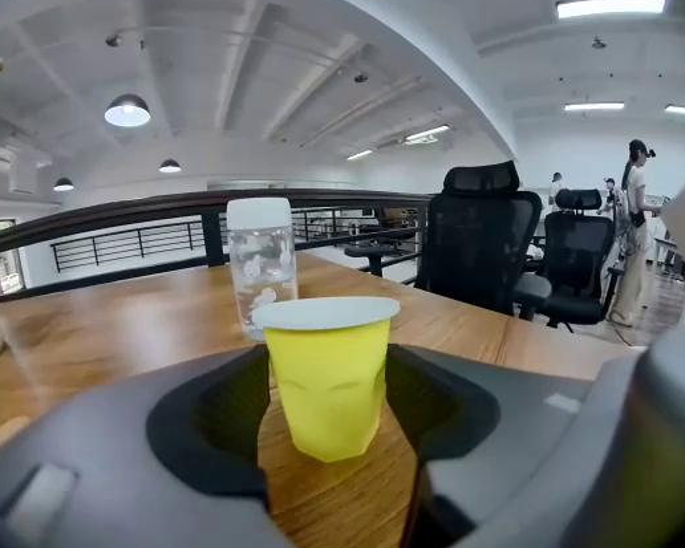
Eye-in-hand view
<question>How far off is the yellow cup at x=327, y=370 from whoever took this picture?</question>
<answer>0.08 metres</answer>
<question>What's the range from the camera to point x=389, y=101?</question>
<answer>3.48 metres</answer>
<question>If you measured from the camera, would point x=294, y=191 or point x=218, y=171 be closer?</question>
<answer>point x=294, y=191</answer>
<question>Please tell me the depth of point x=171, y=223 as seen from the camera.</question>
<answer>4.43 metres</answer>
<question>What's the distance to point x=309, y=77 from the camera position?</question>
<answer>2.81 metres</answer>
